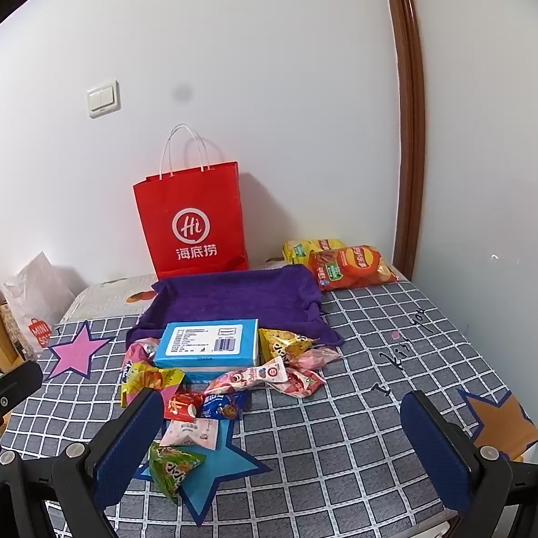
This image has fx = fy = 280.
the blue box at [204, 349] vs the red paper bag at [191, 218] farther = The red paper bag
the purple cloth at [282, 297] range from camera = 60.3 cm
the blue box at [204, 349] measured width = 9.6 cm
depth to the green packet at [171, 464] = 27.2 cm
